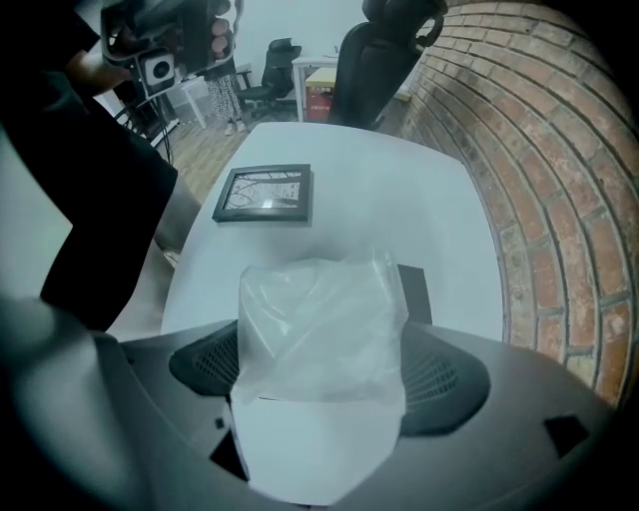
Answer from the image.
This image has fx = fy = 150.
Q: Give me the depth of the flat dark rectangle near x=414, y=292. Use m.
A: 0.186 m
Q: For my depth test, please say which of point x=202, y=194 and point x=401, y=233 is the farther object.
A: point x=202, y=194
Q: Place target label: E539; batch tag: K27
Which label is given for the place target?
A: The place target label is E539.
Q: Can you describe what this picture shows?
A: A gripper's view of a table in an office-like room, with a translucent plastic bag close by, a framed picture further back, chairs in the background and a brick wall on the right.
Q: What distance is point x=243, y=151 from the camera at (m)?
A: 0.292 m
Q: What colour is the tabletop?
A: White
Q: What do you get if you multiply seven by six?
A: Seven multiplied by six is 42.
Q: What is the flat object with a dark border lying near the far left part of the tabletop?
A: A picture frame
